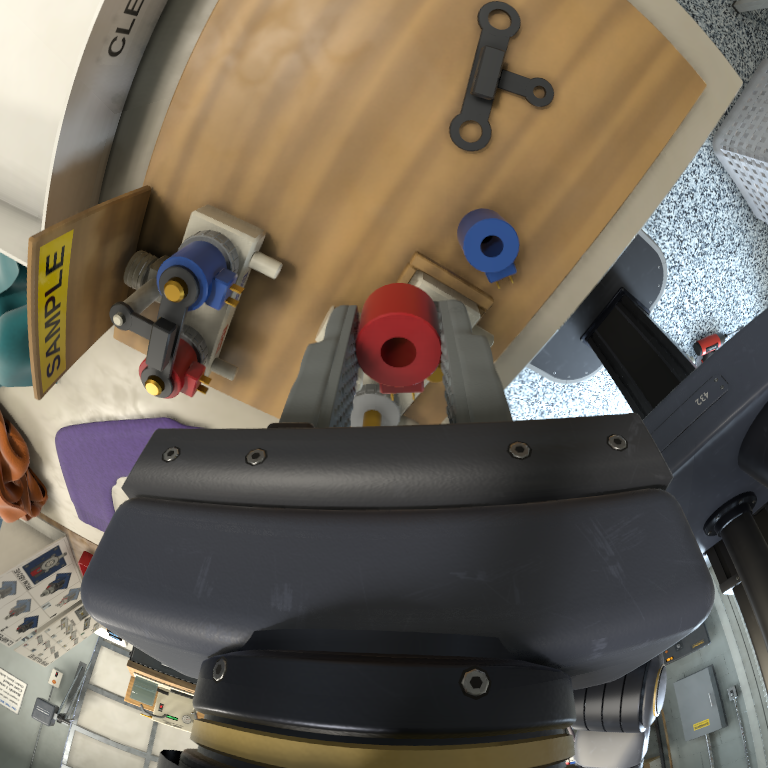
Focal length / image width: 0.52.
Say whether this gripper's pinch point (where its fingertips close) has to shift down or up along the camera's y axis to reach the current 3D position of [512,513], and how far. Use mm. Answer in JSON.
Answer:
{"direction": "down", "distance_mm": 45}

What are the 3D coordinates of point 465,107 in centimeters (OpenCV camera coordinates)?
(4.5, -15.1, 17.9)

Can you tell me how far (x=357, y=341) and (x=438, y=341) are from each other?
2.9 centimetres

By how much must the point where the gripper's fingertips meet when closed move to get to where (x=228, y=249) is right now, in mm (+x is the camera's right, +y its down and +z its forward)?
(-95, -52, 45)

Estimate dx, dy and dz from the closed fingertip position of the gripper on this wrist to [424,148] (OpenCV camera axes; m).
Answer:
(0.017, -0.109, 0.036)

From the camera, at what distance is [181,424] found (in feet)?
1.122

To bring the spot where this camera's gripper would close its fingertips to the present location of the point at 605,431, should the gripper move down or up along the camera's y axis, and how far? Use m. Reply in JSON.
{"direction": "down", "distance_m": 0.034}

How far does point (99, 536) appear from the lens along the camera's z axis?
52.7 cm

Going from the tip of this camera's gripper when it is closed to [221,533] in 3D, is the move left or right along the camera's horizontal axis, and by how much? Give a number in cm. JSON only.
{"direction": "left", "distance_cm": 3.3}

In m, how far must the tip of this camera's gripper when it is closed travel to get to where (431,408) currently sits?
0.158

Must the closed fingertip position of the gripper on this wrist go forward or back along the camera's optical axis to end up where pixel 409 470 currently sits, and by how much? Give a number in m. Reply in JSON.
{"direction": "back", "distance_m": 0.093}

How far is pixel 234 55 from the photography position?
163 millimetres

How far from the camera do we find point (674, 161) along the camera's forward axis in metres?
0.189

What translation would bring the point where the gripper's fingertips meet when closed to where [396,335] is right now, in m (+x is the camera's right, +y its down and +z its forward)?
(-0.002, 0.008, -0.022)

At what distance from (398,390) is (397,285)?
0.138 ft

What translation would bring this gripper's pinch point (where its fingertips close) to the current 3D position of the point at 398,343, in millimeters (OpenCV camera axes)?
(0, 8, 0)

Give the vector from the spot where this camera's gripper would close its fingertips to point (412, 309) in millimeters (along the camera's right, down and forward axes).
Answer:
(4, -1, -24)

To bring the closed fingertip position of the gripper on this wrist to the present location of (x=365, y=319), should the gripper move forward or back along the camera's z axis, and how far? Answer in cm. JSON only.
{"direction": "back", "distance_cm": 2.0}

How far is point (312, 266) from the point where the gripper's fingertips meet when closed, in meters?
0.110
